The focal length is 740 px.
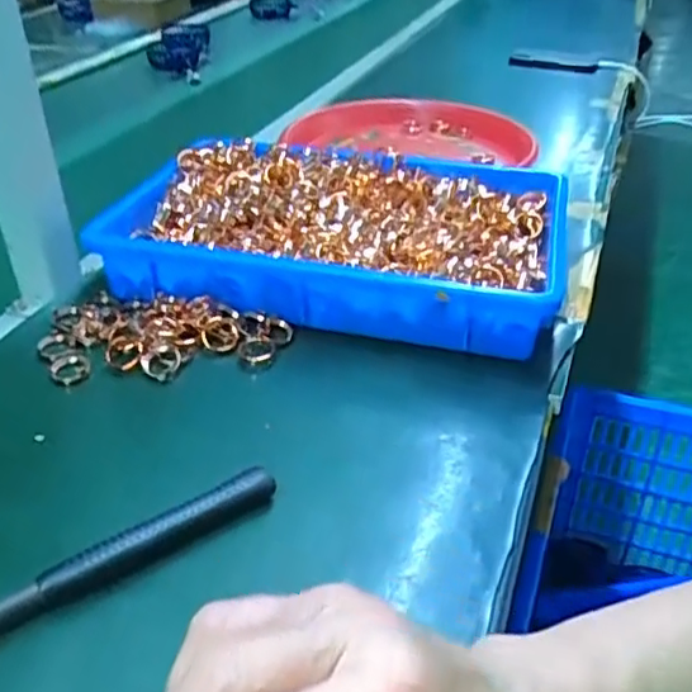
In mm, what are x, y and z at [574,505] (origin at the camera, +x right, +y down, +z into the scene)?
(362, 251, 1170)

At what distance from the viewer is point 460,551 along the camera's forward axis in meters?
0.407

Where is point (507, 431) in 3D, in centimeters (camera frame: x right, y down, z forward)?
(10.6, 5.6, 48.5)

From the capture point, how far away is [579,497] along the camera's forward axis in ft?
3.795

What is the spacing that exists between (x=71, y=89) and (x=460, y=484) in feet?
3.291

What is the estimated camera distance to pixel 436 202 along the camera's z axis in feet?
2.206

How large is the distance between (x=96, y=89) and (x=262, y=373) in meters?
0.832

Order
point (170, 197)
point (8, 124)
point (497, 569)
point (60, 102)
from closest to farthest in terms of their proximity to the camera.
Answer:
1. point (497, 569)
2. point (8, 124)
3. point (170, 197)
4. point (60, 102)

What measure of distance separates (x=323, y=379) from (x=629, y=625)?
27.3cm

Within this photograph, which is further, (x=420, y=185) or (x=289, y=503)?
(x=420, y=185)

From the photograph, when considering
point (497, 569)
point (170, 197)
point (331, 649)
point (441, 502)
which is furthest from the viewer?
point (170, 197)

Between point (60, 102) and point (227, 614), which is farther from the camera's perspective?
point (60, 102)

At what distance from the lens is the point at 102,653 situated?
356 mm

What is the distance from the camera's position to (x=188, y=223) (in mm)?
638

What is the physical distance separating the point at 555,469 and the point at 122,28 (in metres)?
0.995

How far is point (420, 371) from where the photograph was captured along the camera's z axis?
541mm

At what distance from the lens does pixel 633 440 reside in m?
1.054

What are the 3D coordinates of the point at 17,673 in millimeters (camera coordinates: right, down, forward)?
(-152, 152, 343)

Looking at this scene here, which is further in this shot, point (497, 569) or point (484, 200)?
point (484, 200)

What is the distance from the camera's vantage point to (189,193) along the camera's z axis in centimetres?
63.8

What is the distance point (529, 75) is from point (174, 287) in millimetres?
898

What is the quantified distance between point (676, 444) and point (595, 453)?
111mm

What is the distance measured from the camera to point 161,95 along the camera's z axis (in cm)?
114.3
